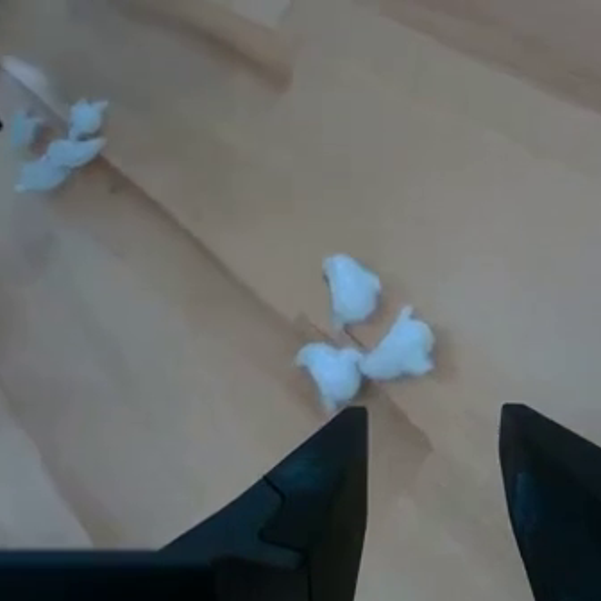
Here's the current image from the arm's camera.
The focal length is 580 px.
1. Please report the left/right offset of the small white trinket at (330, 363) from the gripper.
2.9 cm left
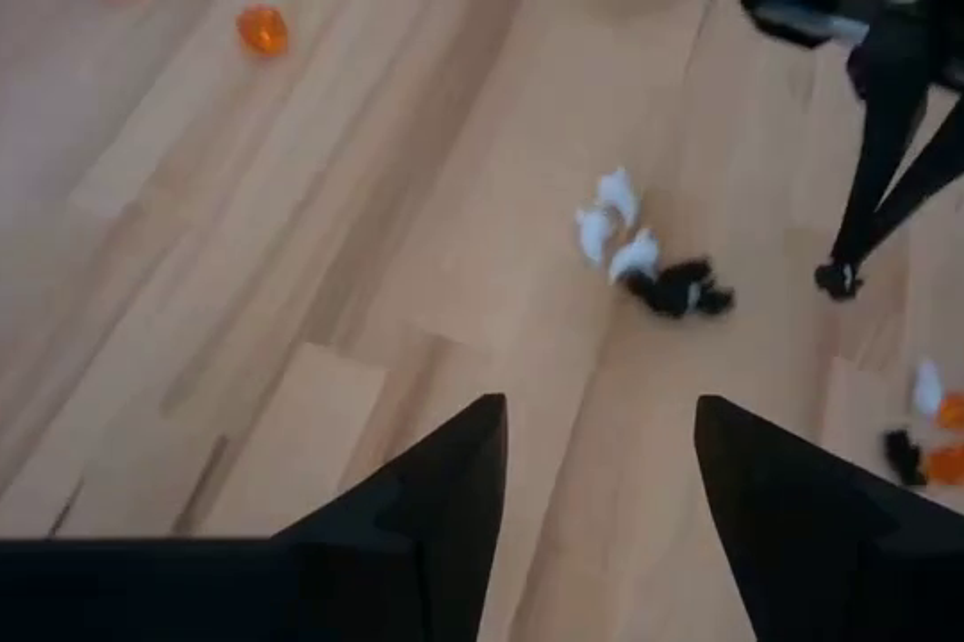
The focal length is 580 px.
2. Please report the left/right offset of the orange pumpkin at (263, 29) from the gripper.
16.5 cm left
